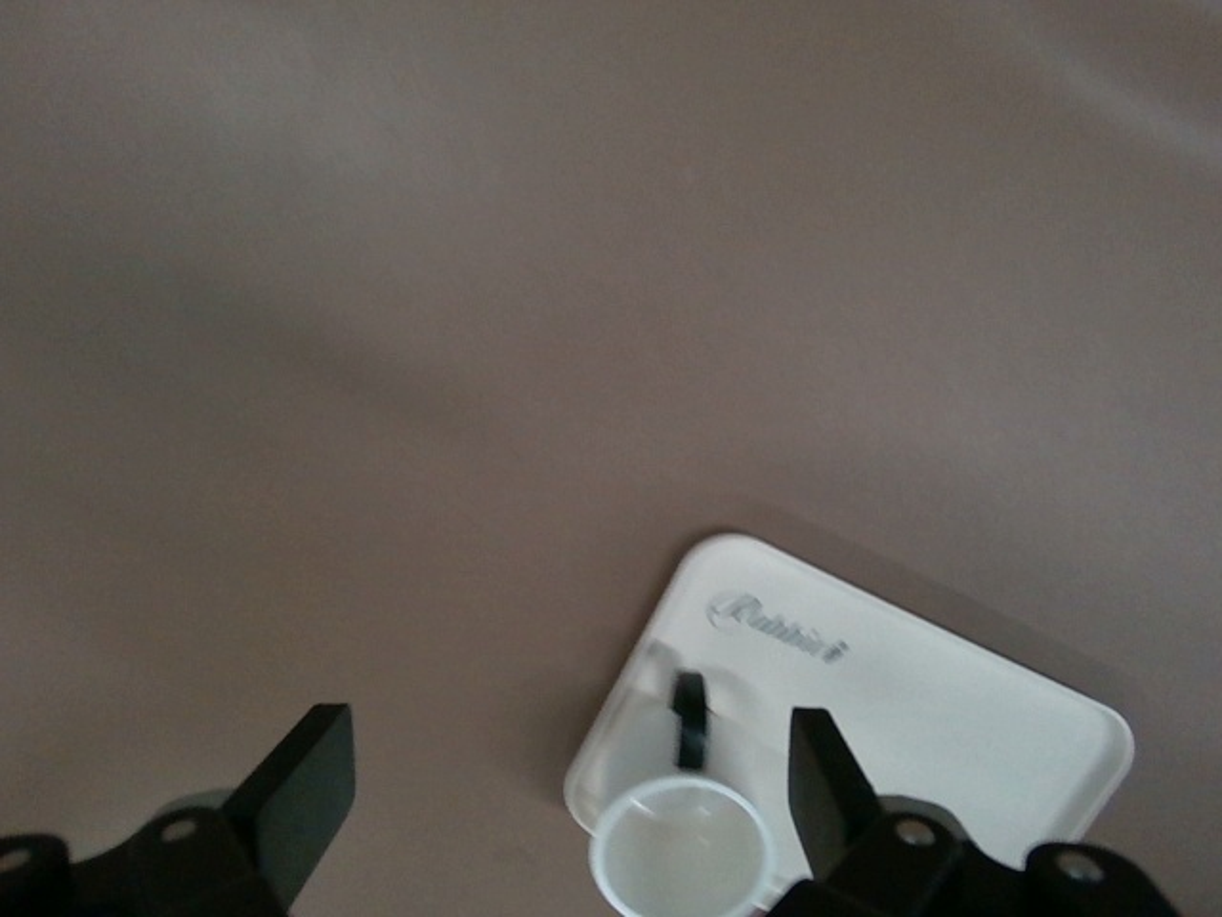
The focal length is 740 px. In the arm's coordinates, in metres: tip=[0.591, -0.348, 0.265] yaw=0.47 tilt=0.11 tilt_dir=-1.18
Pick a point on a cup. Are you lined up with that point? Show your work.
Cup: pixel (680, 845)
Going straight down, the gripper lands at: (603, 481)
Offset right in the image ~ 0.042 m
Offset up in the image ~ -0.209 m
Image right, in the arm's axes = (cos(yaw), sin(yaw)) = (cos(0.47), sin(0.47)) = (0.892, 0.453)
Image up, in the arm's axes = (-sin(yaw), cos(yaw)) = (-0.453, 0.892)
Move = offset right * image right + offset up * image up = 0.042 * (0.892, 0.453) + (-0.209) * (-0.453, 0.892) = (0.132, -0.167) m
Goal = tip + move = (0.591, -0.348) + (0.132, -0.167) = (0.723, -0.515) m
Distance to move = sqrt(0.132**2 + (-0.167)**2) = 0.213 m
Lined up (within 0.02 m)? 0.213 >= 0.02, so no
